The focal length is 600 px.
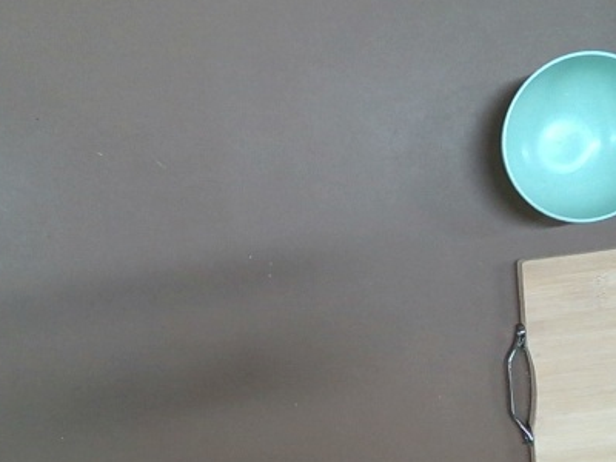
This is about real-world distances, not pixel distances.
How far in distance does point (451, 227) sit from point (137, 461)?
0.376 meters

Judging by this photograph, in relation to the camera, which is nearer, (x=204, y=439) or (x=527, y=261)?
(x=527, y=261)

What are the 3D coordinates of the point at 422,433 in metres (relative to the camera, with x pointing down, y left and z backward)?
(0.193, -0.110, -0.551)

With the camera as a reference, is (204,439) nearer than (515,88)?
No

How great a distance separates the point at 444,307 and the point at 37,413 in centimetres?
40.4

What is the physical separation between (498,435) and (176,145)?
1.321 feet

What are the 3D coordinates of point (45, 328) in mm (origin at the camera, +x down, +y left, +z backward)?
(93, 249, -565)

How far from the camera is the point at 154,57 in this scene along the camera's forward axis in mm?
542

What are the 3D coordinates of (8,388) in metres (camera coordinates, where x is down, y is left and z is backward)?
(0.153, 0.290, -0.571)

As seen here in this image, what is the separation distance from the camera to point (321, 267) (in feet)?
1.791

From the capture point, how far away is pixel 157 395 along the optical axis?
56.3cm

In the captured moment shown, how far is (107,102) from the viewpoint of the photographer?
54.7cm

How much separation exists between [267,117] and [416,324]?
23.0 cm

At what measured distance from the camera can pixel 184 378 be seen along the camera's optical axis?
56.0cm

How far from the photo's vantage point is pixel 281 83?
538mm

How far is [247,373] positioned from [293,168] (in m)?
0.196

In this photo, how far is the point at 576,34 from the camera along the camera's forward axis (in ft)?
1.709

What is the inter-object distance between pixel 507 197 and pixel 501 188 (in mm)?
10

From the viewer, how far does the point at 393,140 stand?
21.08 inches

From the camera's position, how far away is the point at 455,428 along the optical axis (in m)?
0.549
